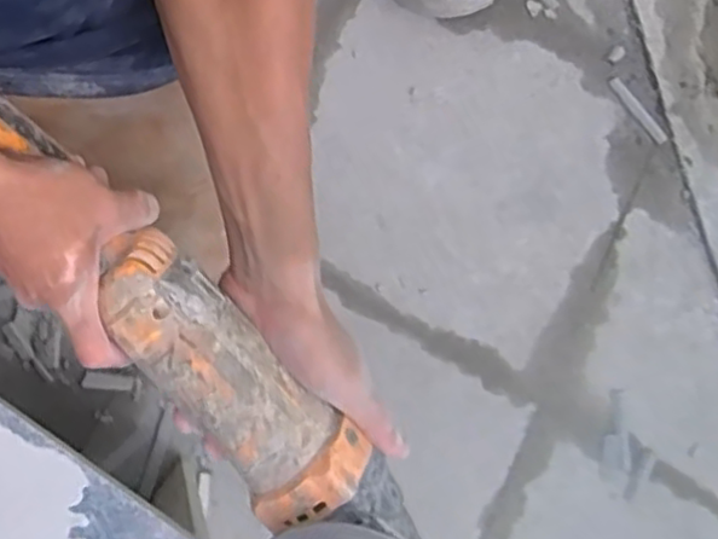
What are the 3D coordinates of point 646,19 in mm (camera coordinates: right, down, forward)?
(479, -444, 1383)

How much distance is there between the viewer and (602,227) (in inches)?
53.00

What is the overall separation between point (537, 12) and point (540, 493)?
2.598 ft

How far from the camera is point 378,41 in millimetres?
1298

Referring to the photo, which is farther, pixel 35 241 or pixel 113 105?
pixel 113 105

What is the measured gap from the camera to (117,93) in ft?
1.579

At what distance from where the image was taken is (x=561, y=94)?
4.446ft

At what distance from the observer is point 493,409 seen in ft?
4.181

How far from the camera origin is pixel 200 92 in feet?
1.280

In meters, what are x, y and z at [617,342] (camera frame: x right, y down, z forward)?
(0.382, 0.097, 1.335)

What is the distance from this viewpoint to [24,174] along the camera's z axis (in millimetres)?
344

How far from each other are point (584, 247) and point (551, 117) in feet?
0.725

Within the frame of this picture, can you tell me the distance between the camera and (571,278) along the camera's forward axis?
4.390ft

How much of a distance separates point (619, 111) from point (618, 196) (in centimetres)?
14.7

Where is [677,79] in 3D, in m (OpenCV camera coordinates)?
(0.512, -0.333, 1.365)

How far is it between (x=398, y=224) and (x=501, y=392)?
0.976 feet

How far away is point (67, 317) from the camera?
38.2cm

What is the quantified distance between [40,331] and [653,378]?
0.953m

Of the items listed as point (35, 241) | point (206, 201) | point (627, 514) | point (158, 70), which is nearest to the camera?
point (35, 241)

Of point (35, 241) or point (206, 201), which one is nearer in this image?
point (35, 241)

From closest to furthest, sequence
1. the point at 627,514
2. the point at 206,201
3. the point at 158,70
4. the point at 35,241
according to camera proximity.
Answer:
the point at 35,241 < the point at 158,70 < the point at 206,201 < the point at 627,514

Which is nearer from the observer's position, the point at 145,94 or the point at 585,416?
the point at 145,94

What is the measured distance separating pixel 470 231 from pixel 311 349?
0.913 meters
